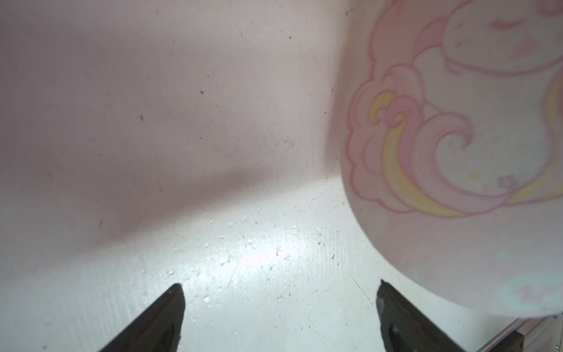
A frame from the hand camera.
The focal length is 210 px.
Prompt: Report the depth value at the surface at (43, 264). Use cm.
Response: 10.4

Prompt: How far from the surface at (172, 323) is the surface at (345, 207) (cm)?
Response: 14.1

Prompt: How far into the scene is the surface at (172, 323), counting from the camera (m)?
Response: 0.084

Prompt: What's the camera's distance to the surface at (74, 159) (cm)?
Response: 10.5

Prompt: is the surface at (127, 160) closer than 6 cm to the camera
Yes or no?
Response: no

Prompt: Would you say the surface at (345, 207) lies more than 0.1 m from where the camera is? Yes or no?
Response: yes

